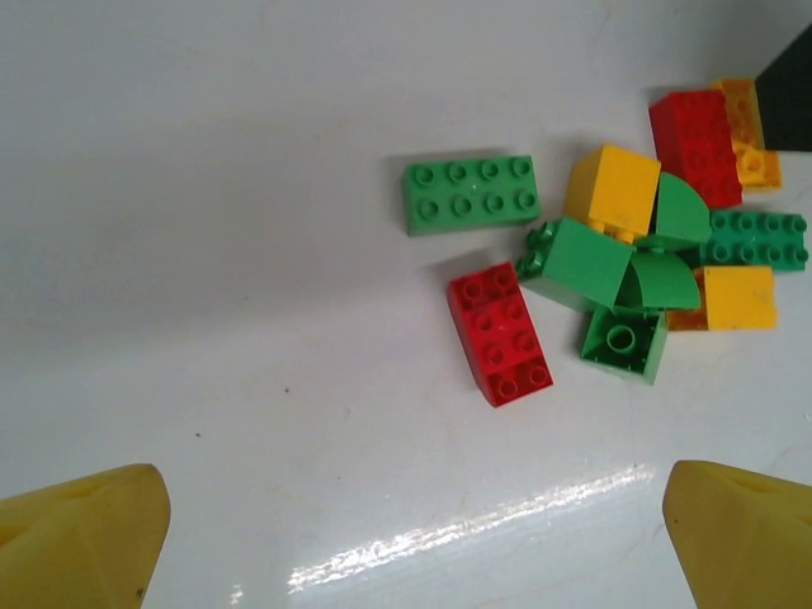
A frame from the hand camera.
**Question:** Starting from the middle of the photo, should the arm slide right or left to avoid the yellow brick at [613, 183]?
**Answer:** left

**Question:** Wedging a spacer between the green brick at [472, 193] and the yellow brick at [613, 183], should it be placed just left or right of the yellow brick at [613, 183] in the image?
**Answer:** left

